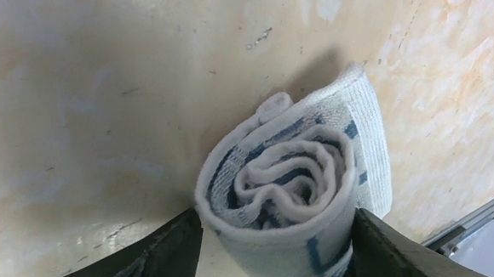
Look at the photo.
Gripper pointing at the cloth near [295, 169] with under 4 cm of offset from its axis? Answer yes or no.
Yes.
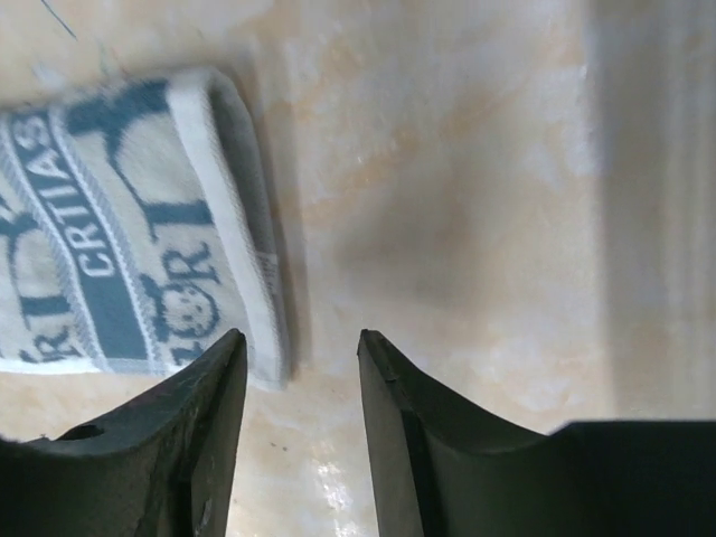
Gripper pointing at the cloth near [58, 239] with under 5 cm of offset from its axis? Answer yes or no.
No.
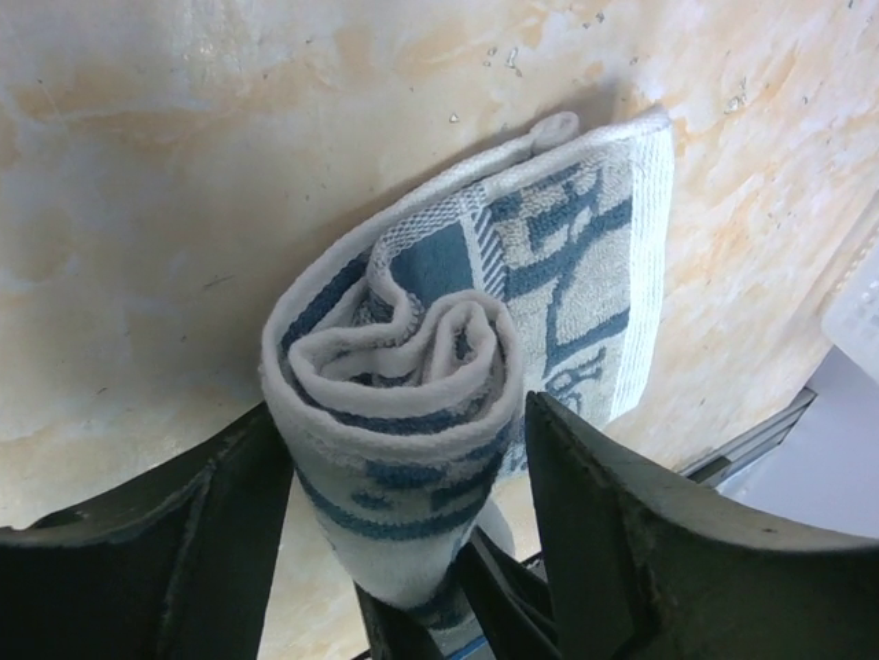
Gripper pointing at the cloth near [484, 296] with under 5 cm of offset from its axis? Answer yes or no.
Yes.
